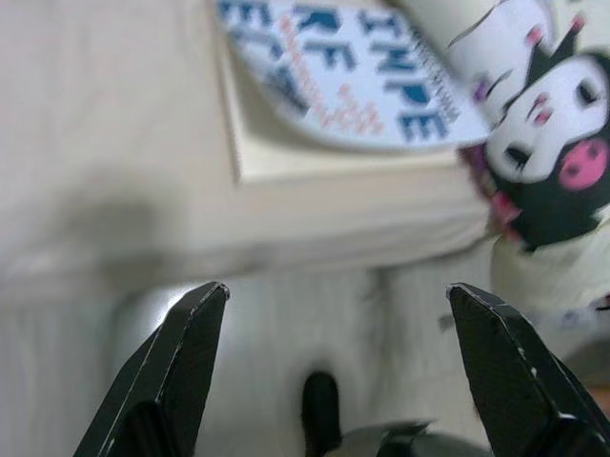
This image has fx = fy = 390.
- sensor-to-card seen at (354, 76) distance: 31.2 centimeters
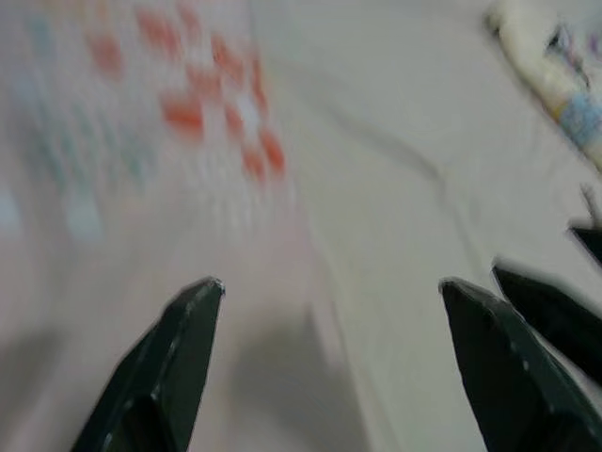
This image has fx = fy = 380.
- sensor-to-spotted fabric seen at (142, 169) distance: 25.4 centimeters
